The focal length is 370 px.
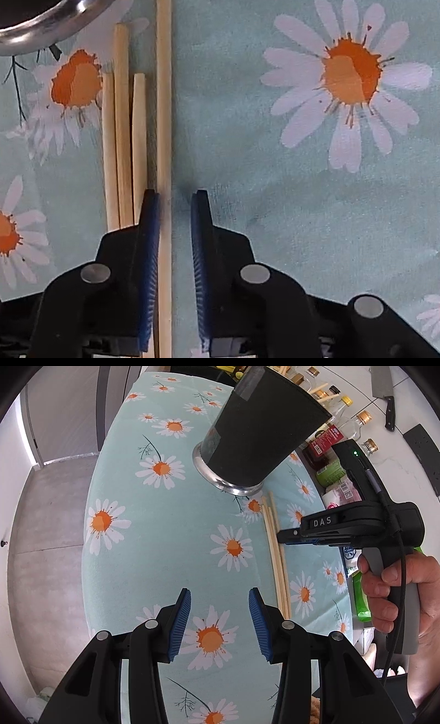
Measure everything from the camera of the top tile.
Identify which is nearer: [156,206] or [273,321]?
[273,321]

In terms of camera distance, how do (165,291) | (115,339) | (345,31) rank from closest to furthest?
(115,339) → (345,31) → (165,291)

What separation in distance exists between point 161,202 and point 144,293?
0.170 feet

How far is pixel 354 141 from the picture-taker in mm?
126

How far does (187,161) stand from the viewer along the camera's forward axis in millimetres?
130

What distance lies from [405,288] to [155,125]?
12.1cm

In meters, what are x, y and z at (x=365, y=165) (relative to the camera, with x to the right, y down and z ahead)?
(0.053, -0.003, 0.127)

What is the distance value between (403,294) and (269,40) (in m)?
0.115

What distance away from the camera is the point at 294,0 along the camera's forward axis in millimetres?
117

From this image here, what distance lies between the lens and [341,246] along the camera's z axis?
0.134 metres

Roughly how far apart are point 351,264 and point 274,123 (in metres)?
0.063

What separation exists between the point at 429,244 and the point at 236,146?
8.9cm

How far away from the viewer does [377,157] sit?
0.126 metres

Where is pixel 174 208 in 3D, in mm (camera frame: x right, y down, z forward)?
(-16, 11, 133)

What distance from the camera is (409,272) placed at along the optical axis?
0.135 metres

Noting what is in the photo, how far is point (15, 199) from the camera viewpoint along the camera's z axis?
0.449 feet

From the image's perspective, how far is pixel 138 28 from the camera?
4.76 inches

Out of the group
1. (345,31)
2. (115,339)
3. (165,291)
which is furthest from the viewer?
(165,291)

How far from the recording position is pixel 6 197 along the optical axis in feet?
0.450

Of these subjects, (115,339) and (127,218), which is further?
(127,218)

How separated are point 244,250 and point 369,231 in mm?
61

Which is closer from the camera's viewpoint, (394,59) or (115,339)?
(115,339)

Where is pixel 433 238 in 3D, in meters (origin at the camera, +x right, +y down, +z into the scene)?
(0.086, 0.027, 0.132)
